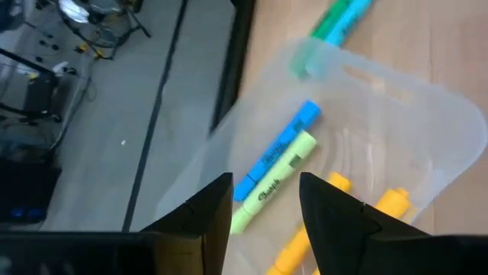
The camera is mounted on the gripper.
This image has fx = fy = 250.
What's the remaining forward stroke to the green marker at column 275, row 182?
4.1 inches.
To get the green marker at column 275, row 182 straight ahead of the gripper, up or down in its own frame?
Down.
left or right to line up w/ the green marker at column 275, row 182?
Right.
